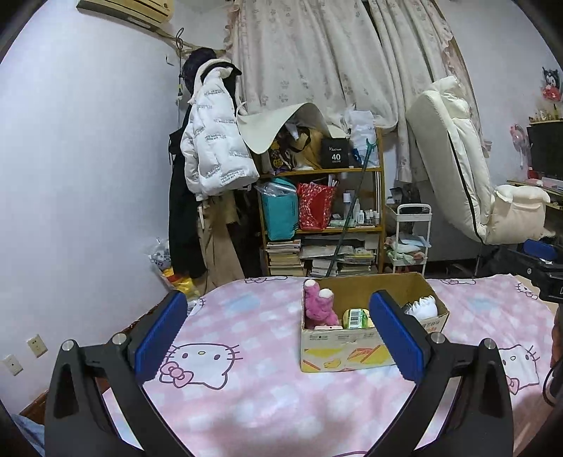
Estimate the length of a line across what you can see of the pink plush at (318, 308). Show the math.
Actual size ≈ 4.6 cm
Edges: (305, 311), (332, 306)
Size in the image = √((332 − 305)² + (311 − 306)²) = 27 px
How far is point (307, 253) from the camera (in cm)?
123.9
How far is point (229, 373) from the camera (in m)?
0.312
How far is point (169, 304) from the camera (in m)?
0.085
